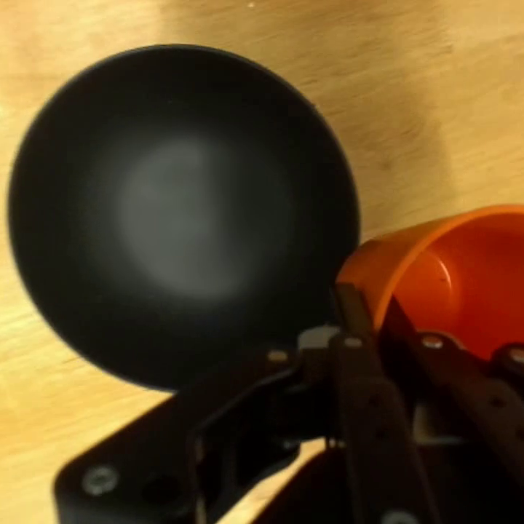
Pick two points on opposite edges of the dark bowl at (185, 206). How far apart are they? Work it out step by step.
Actual span ≈ 16.4 cm
Edges: (19, 271), (339, 146)
Span in the image = √((339 - 19)² + (271 - 146)²) = 344 px
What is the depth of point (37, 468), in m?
0.363
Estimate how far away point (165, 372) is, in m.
0.282
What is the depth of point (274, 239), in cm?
32.3
